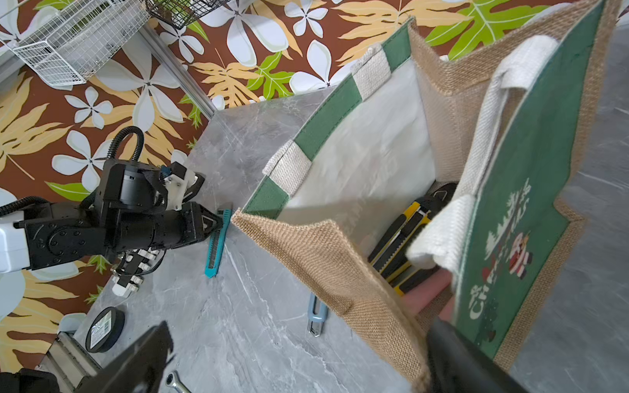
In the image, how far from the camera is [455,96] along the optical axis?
224 mm

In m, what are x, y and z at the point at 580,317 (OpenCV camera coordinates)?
(0.256, 0.109, 0.277)

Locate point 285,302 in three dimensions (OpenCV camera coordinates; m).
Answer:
(-0.046, 0.154, 0.404)

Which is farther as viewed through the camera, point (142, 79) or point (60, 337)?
point (142, 79)

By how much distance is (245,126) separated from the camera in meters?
0.746

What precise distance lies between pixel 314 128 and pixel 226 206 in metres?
0.407

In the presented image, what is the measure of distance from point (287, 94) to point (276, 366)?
65.4 centimetres

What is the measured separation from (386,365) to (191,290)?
37.1 cm

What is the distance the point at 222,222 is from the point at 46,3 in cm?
61.0

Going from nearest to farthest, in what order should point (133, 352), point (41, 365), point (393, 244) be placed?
point (133, 352) < point (393, 244) < point (41, 365)

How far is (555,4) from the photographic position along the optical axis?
450mm

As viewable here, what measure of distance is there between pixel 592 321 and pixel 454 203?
260 mm

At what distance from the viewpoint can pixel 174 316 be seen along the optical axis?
47.7cm

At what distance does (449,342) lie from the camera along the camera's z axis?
8.8 cm

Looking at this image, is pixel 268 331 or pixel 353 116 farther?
pixel 268 331

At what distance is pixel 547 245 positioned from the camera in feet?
1.012

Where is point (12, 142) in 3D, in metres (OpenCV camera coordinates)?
(-0.647, -0.107, 0.500)

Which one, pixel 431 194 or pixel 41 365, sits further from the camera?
pixel 41 365

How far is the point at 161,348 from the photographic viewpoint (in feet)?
0.285

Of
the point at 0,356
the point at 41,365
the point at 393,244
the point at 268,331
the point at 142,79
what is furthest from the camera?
the point at 142,79

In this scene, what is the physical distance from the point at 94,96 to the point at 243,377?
72.4cm

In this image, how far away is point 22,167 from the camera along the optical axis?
20.29 inches

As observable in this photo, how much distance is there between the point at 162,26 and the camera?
0.704m
